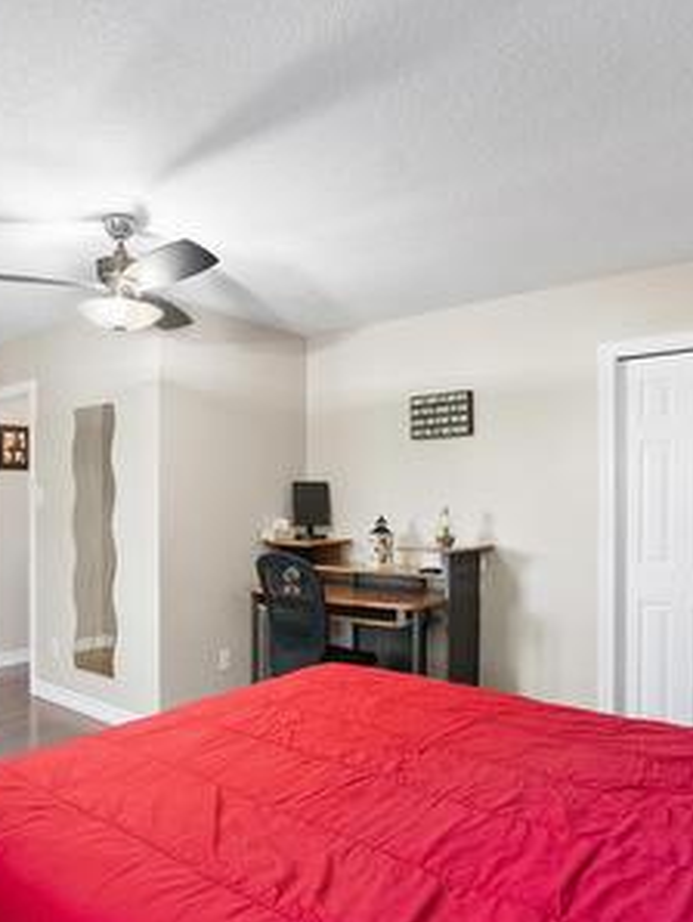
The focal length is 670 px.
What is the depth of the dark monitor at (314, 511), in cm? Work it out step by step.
Edge pixels: (311, 479), (311, 536)
Actual size ≈ 37.2 cm
Apparent size = 536 - 479 = 57 px
Depth = focal length * actual size / apparent size = 670 * 37.2 / 57 = 437.3 cm
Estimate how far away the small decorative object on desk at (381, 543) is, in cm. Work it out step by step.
Edge pixels: (379, 515), (384, 565)
Actual size ≈ 30.8 cm
Apparent size = sqrt((384 - 379)^2 + (565 - 515)^2) = 50 px
Depth = focal length * actual size / apparent size = 670 * 30.8 / 50 = 412.7 cm
